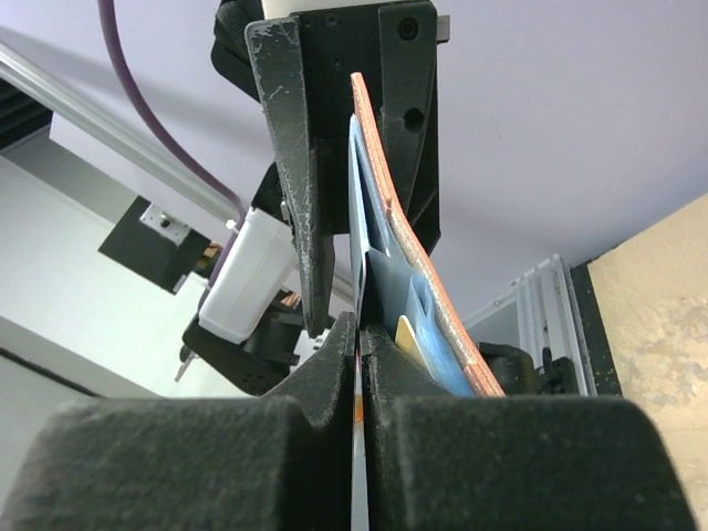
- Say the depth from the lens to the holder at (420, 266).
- The holder at (420, 266) lies at roughly 105 mm from the camera.
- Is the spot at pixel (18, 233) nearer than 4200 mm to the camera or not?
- yes
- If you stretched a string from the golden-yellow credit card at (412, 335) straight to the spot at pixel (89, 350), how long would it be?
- In the real scene, the golden-yellow credit card at (412, 335) and the spot at pixel (89, 350) are separated by 2908 mm, point to point.
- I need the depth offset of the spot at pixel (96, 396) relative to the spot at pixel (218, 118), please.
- Taking the spot at pixel (218, 118) as the reference, the spot at pixel (96, 396) is farther away by 1938 mm.
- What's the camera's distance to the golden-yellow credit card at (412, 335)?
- The golden-yellow credit card at (412, 335) is at a depth of 108 mm.
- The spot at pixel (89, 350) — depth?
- Along the camera's viewing axis, the spot at pixel (89, 350) is 2498 mm out.
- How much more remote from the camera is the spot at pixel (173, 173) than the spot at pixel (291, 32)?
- The range offset of the spot at pixel (173, 173) beyond the spot at pixel (291, 32) is 533 mm.
